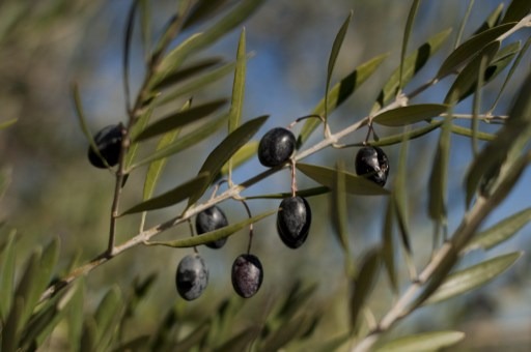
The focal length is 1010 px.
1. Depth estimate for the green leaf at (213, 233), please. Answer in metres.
0.375m
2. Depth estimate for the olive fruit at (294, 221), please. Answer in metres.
0.408m
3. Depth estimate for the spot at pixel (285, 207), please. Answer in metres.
0.410m
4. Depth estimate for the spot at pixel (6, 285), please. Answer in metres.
0.389m
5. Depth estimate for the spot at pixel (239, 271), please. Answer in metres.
0.434m
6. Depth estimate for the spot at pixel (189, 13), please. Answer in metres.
0.338m
